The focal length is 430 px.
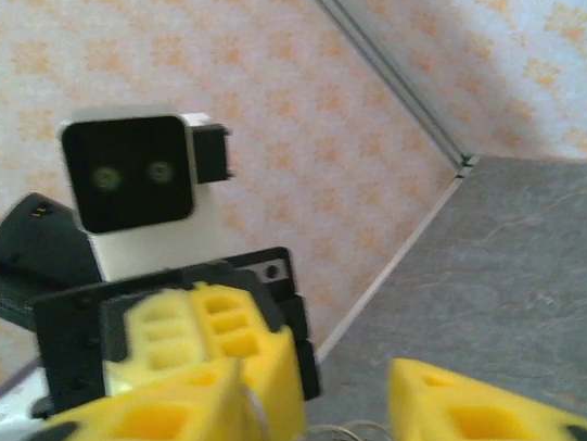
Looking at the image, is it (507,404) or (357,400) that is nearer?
(507,404)

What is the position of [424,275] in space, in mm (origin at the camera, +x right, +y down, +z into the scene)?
(220, 92, 699)

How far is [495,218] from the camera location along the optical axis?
0.660 m

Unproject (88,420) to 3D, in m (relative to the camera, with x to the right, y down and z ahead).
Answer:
(-0.031, 0.031, 0.067)

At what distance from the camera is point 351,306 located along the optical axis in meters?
0.874

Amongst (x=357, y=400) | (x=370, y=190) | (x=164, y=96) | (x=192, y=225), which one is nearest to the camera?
(x=192, y=225)

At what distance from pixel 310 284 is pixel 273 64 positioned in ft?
1.352

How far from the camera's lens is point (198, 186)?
0.557 ft

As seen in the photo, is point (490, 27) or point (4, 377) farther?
point (4, 377)

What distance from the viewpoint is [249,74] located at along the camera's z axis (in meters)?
0.722

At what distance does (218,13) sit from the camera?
2.260 feet

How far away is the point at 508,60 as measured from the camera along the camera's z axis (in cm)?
56.0

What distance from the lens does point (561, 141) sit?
24.17 inches

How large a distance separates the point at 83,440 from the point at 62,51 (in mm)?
711

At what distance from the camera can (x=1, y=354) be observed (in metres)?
0.696

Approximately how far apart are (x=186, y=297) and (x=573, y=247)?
547 millimetres

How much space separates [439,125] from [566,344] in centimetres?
49.5

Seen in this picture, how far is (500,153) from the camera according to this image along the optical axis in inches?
29.97

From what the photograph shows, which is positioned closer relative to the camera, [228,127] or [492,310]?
[492,310]

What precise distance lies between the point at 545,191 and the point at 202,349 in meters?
0.646

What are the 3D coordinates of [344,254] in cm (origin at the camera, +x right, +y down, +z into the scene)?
(10.3, 6.8, 84.6)

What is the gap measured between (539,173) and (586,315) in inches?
10.74

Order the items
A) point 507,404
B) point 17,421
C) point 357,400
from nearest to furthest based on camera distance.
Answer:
point 507,404, point 17,421, point 357,400
